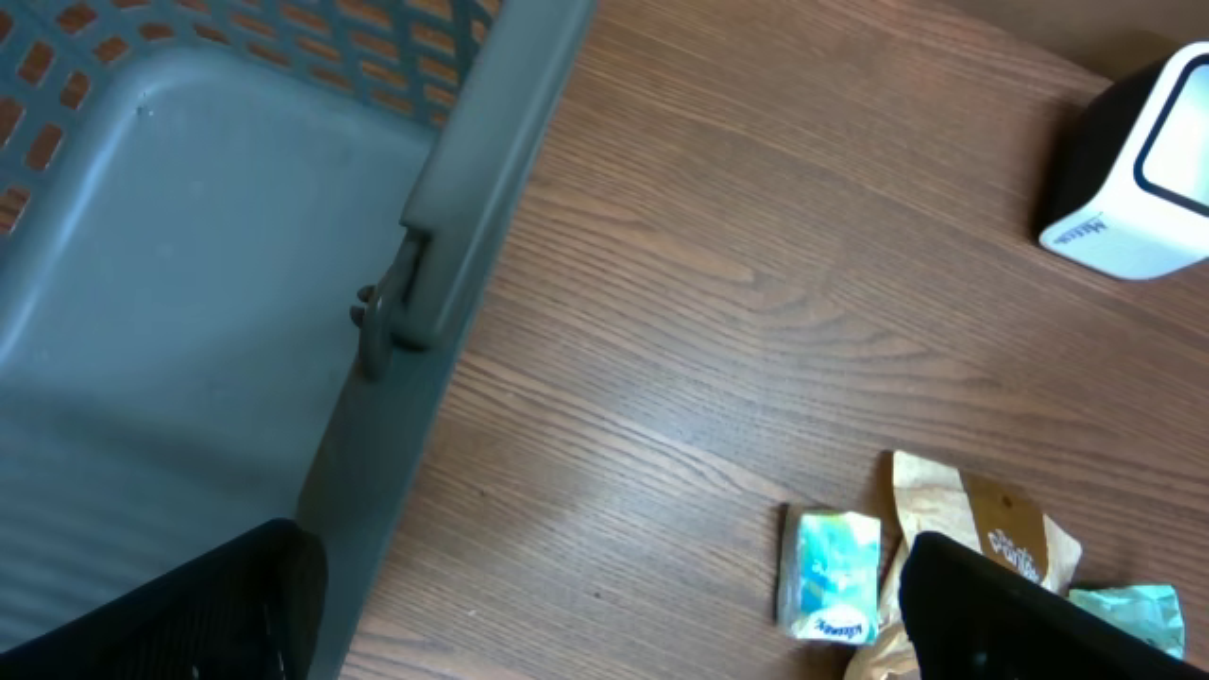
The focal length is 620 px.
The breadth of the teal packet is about 56 mm.
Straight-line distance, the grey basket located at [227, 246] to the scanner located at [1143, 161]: 546 mm.
